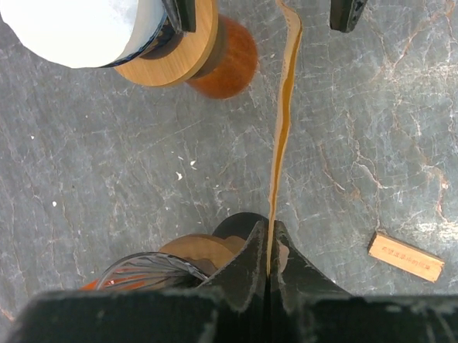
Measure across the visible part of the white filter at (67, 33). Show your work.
True span ~ 7.6 cm
Edge pixels: (16, 33), (154, 33)
Apparent span = 154 - 16 = 138 px
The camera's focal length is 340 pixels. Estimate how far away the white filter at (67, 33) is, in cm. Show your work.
Depth = focal length * true span / apparent span = 340 * 7.6 / 138 = 18.7 cm
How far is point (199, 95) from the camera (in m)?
0.403
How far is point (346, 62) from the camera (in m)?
0.360
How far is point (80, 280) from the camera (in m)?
0.477
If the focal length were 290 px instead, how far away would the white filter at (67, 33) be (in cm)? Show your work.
Depth = focal length * true span / apparent span = 290 * 7.6 / 138 = 16.0 cm
